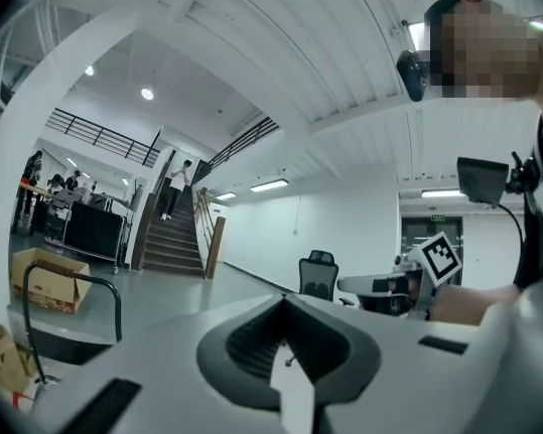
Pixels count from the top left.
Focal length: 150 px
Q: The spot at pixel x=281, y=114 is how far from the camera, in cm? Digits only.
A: 163.8
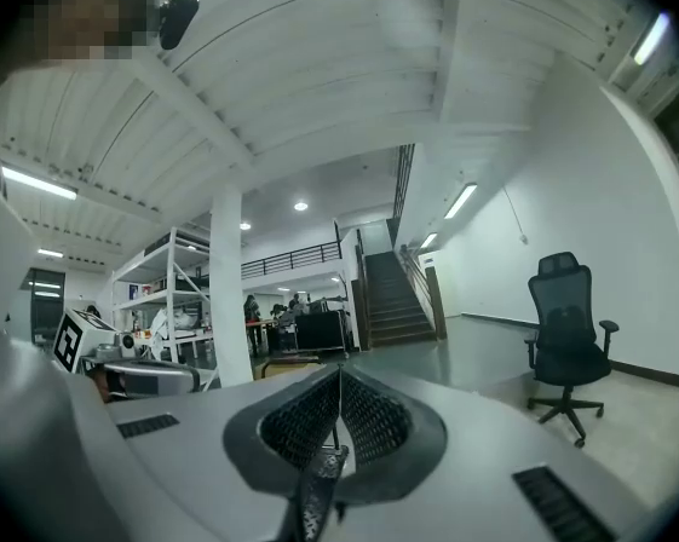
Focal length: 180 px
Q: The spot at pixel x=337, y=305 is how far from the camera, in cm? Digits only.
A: 364.1
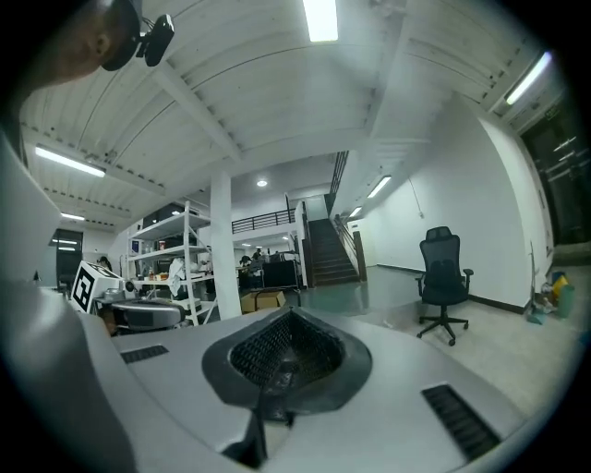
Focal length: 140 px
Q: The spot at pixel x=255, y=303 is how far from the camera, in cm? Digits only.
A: 143.9
